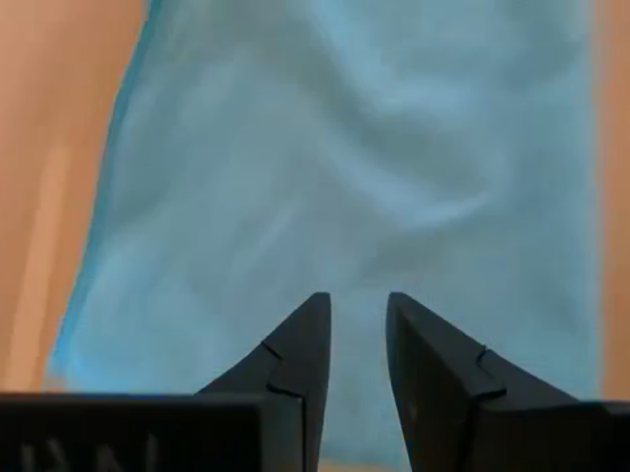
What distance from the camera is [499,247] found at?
152 millimetres

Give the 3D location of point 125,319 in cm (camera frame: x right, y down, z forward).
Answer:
(-7.5, 3.3, 16.9)

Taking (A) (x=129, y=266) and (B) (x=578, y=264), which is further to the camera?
(A) (x=129, y=266)

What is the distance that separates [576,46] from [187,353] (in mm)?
191

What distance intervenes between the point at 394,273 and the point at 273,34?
11.3cm

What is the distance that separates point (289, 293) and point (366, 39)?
10.8 centimetres

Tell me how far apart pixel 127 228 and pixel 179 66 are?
74mm

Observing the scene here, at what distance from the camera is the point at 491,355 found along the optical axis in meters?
0.070

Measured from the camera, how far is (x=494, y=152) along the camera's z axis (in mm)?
158

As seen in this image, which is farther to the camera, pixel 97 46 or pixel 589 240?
pixel 97 46

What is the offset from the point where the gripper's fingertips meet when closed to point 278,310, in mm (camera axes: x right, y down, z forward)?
(-25, 8, 51)

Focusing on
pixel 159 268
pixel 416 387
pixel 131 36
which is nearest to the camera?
pixel 416 387

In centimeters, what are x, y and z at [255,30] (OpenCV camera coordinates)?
(-2.6, -8.8, 18.3)

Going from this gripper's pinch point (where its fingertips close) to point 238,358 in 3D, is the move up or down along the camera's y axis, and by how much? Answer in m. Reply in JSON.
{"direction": "down", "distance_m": 0.026}

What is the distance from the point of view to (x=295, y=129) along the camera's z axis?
0.172 metres

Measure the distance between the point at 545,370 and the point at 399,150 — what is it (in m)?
0.094

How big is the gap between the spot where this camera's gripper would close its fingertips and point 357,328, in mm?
48

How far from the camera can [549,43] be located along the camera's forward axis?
164 mm

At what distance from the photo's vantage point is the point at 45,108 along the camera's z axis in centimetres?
19.3

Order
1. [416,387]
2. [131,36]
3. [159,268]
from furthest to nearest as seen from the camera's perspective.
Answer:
[131,36]
[159,268]
[416,387]

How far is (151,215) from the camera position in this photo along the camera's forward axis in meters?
0.175

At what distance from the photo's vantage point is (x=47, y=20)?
202 millimetres

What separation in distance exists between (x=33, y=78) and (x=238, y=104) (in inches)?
3.99

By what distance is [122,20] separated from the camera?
195 mm

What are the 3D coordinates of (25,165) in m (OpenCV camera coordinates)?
(-0.128, -0.031, 0.189)

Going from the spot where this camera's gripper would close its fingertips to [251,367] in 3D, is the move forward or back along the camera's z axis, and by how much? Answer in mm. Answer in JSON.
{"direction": "back", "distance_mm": 43}

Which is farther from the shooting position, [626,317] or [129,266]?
[129,266]
